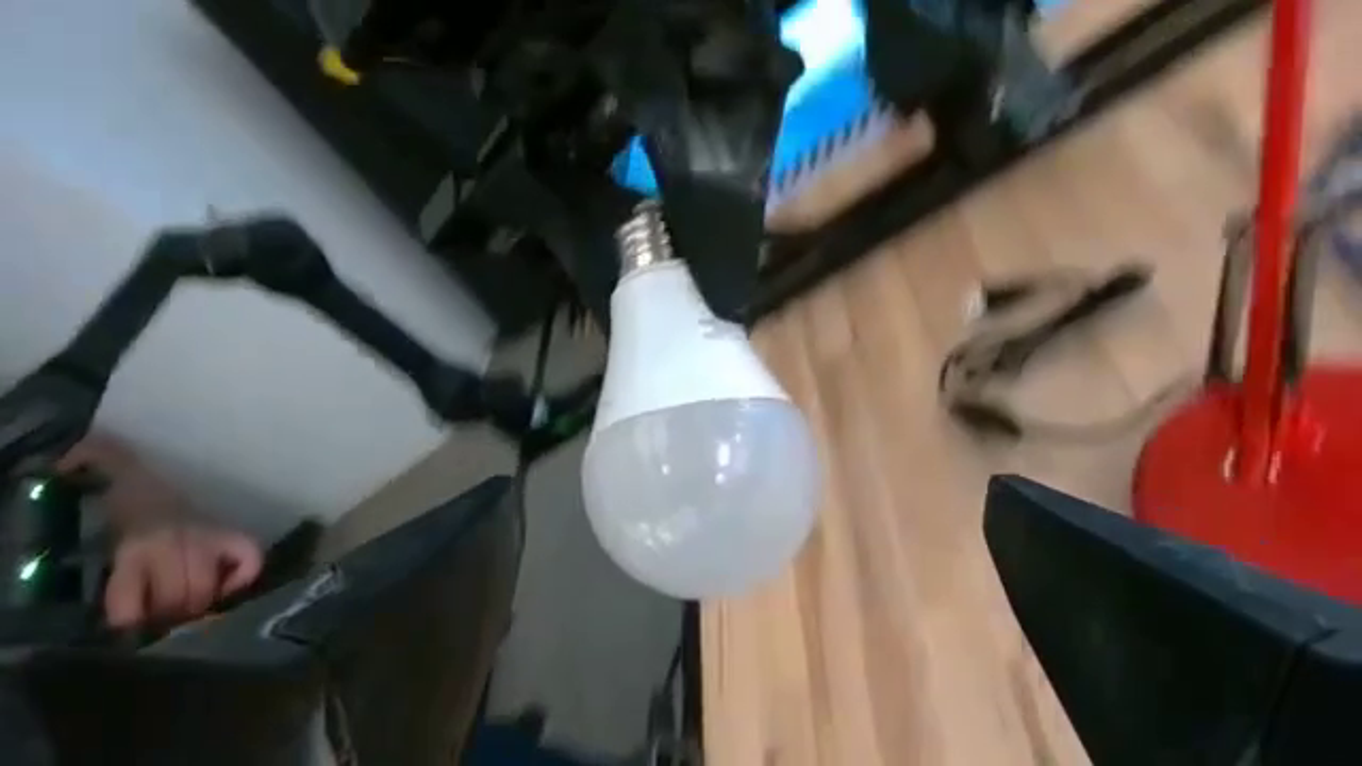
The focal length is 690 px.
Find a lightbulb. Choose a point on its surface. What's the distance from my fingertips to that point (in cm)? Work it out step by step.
Where the fingertips would meet: pixel (760, 501), depth ≈ 10.9 cm
Lightbulb: pixel (703, 479), depth ≈ 14.2 cm
Ahead = object depth - fingertip depth = 14.2 - 10.9 = 3.3 cm
Right of the fingertips ≈ -0.9 cm
Down from the fingertips ≈ 0.1 cm
Total distance = √(ahead² + right² + down²) = √(3.3² + (-0.9)² + 0.1²) = 3.4 cm
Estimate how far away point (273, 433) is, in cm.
305.5
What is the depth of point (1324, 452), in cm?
33.2
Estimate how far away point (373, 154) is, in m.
2.91
